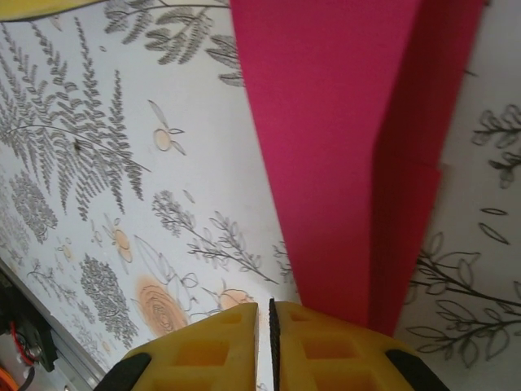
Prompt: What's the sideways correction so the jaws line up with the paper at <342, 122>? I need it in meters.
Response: 0.016 to the right

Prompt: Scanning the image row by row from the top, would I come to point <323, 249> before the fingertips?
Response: yes

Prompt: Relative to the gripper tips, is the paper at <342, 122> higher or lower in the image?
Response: higher

